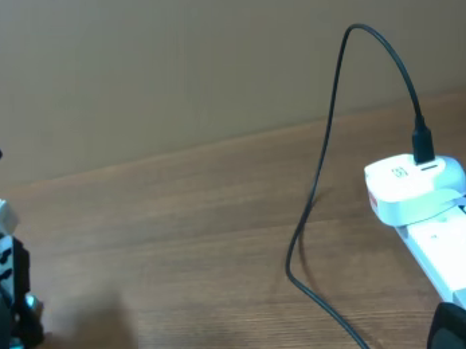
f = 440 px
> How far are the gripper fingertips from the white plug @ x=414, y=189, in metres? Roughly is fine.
Around 0.26 m to the white plug @ x=414, y=189.
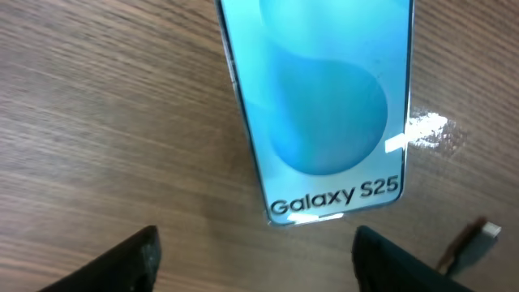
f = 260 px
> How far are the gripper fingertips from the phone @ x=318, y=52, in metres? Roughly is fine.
Around 0.07 m to the phone @ x=318, y=52.
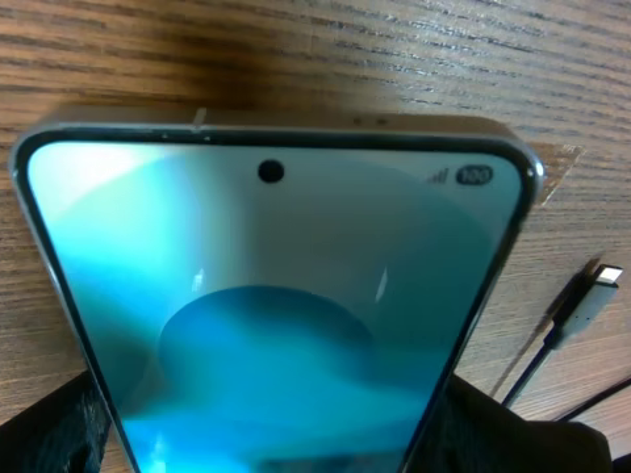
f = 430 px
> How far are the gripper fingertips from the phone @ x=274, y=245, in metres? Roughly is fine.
Around 0.05 m to the phone @ x=274, y=245.
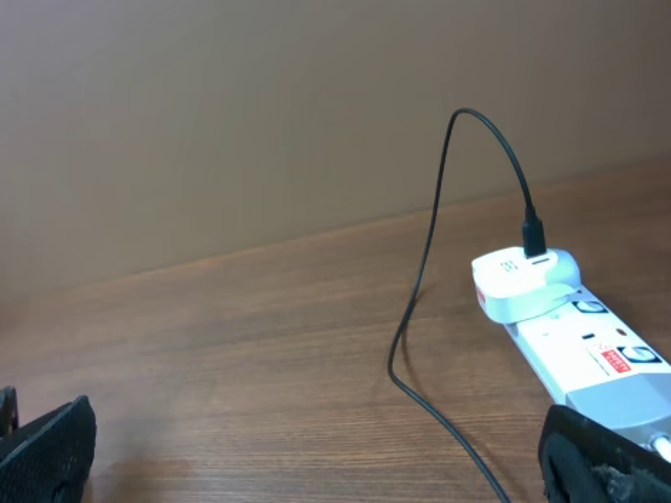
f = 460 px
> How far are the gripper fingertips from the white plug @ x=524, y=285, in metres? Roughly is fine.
Around 0.26 m to the white plug @ x=524, y=285.
